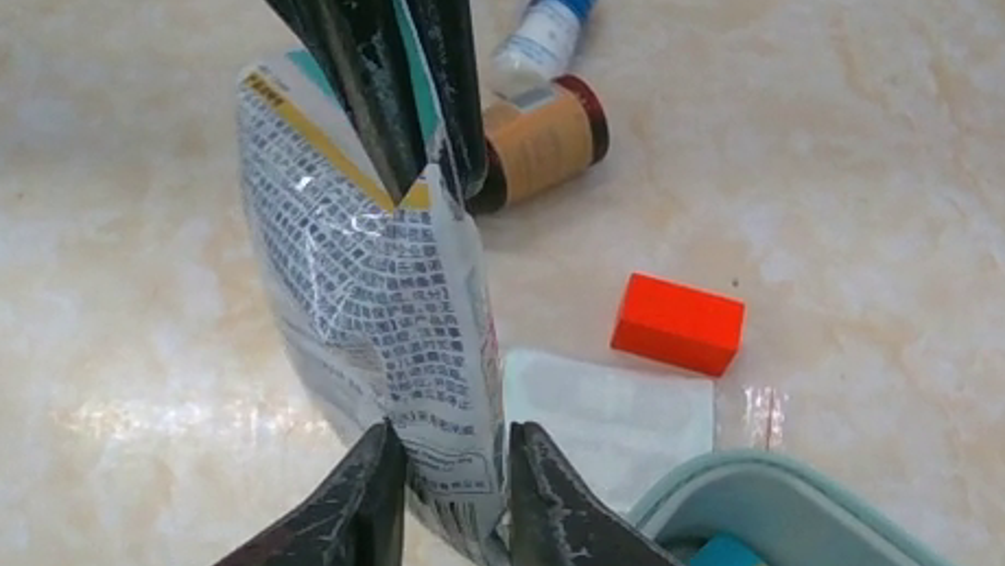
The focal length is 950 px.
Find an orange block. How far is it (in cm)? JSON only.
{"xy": [676, 320], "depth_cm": 39.5}
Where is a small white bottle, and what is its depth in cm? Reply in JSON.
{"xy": [536, 53], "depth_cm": 46.2}
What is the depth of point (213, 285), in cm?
41.7
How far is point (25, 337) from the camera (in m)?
0.40
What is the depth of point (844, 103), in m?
0.50
